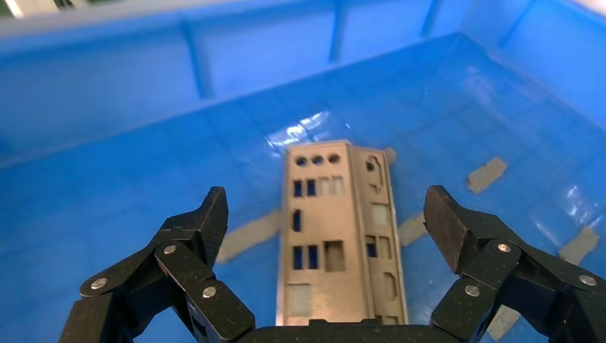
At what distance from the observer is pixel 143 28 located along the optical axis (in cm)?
27.9

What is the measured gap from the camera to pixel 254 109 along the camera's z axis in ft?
1.241

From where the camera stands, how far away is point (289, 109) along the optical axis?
383 millimetres

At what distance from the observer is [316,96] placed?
40.1cm

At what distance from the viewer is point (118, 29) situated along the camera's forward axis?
27.0 cm

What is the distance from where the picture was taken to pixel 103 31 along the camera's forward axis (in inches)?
10.48

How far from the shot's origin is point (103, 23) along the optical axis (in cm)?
26.3
